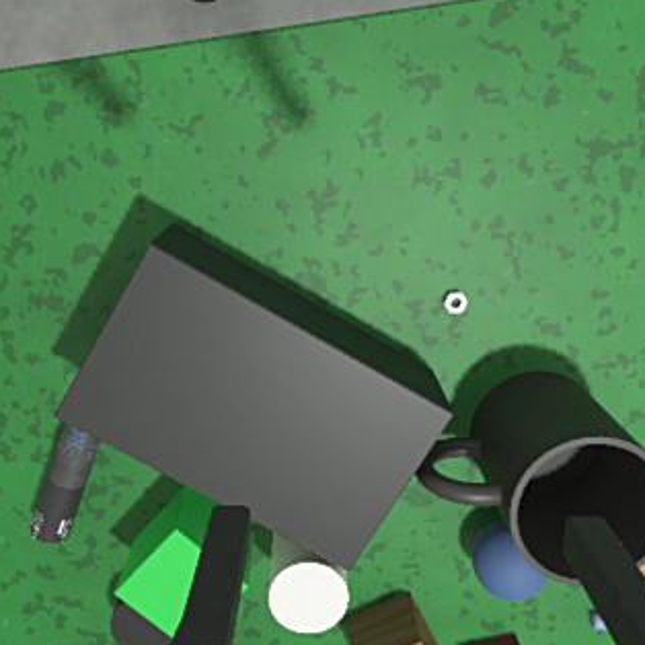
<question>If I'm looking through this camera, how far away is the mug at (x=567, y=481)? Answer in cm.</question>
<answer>40.5 centimetres</answer>
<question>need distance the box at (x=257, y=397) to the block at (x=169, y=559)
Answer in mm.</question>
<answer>99 millimetres</answer>
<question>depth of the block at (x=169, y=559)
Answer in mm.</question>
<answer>363 millimetres</answer>
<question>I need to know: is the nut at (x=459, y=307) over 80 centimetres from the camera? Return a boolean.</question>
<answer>false</answer>
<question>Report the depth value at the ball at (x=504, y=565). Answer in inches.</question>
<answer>15.0 inches</answer>
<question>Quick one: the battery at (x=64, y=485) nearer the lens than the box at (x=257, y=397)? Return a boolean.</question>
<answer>false</answer>
